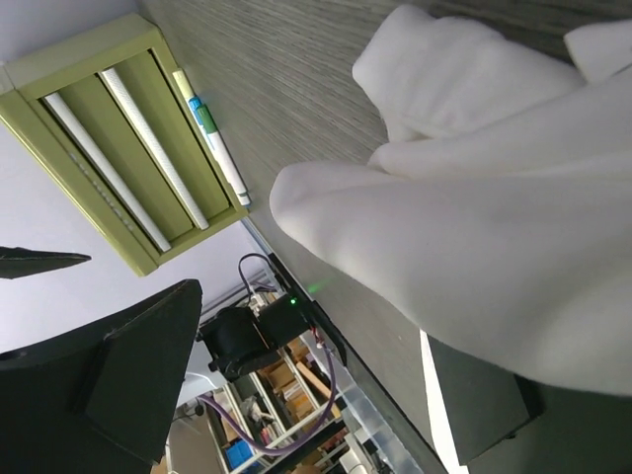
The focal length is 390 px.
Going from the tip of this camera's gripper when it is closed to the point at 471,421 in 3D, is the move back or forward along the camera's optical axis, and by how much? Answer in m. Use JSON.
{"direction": "back", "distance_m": 0.046}

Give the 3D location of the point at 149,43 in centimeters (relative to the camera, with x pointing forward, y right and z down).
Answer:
(41.0, -18.0, -20.6)

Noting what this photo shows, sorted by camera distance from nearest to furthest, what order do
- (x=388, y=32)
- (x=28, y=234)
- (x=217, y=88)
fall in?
(x=388, y=32) < (x=217, y=88) < (x=28, y=234)

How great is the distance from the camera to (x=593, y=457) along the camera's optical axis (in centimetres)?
6.2

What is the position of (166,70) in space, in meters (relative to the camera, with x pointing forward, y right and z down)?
(0.429, -0.169, -0.186)

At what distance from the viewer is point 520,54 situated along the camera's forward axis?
71mm

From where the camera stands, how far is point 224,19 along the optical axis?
0.212m

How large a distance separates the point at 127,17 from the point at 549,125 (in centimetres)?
56.4

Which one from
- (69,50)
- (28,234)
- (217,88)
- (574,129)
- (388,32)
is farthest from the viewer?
(28,234)

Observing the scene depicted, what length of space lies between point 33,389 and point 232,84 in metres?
0.249

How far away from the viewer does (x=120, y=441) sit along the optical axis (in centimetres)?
9.0

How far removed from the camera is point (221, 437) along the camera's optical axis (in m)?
3.624

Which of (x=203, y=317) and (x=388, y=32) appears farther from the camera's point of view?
(x=203, y=317)

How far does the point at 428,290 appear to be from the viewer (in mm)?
69

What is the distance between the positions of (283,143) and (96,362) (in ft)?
0.608

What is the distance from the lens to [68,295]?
0.702 m

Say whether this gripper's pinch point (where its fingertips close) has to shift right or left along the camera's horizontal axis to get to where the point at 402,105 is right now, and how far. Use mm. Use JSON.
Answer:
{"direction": "right", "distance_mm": 23}

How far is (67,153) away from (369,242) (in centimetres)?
45.7

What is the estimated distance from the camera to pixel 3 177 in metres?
0.543

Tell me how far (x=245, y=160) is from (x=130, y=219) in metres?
0.213

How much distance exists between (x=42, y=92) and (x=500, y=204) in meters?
0.464

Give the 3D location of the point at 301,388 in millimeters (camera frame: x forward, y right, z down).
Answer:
(3780, -155, 1488)

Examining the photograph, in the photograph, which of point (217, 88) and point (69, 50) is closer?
point (217, 88)

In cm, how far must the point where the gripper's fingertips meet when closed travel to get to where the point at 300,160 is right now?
10.4

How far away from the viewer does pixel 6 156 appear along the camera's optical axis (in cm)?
53.1

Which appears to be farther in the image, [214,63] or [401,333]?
[214,63]

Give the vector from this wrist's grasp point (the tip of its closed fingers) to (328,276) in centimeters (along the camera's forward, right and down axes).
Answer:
(19.8, 1.3, 1.8)
